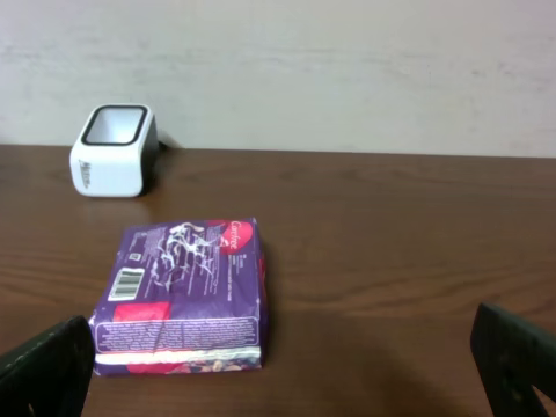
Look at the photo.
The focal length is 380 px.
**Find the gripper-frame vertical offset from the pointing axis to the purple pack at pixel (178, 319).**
down 9.6 centimeters

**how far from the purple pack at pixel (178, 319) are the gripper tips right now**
16.5 centimeters

